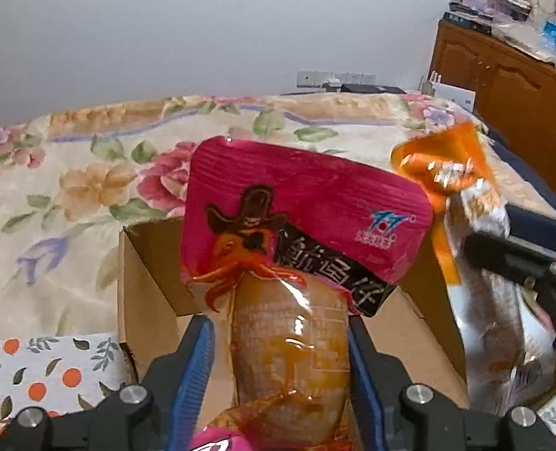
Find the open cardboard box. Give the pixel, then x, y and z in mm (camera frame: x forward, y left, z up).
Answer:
(148,290), at (281, 108, -54)

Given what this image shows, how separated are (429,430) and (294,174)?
2.82 inches

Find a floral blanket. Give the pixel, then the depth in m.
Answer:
(7, 196), 0.486 m

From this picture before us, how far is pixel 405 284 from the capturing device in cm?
40.4

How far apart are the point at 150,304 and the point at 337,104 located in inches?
28.06

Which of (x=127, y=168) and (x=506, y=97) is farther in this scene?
(x=506, y=97)

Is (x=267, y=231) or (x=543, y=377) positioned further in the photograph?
(x=543, y=377)

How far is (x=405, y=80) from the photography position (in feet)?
5.832

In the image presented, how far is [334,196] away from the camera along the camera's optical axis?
0.332 ft

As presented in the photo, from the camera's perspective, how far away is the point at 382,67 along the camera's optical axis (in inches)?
66.65

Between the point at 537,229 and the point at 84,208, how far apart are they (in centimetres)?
57.0

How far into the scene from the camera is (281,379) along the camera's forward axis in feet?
0.296

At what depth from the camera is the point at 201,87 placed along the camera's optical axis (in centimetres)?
152.6

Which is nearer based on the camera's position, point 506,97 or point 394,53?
point 506,97

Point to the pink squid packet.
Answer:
(299, 255)

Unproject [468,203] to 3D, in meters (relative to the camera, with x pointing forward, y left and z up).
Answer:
(0.155, -0.091, 0.011)

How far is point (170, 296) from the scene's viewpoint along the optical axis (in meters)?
0.329

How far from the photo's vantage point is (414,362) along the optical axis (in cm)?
33.3

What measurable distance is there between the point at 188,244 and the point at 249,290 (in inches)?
0.88

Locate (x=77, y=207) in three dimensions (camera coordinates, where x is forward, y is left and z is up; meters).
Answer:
(0.512, 0.320, 0.031)

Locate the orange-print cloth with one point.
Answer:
(48, 372)
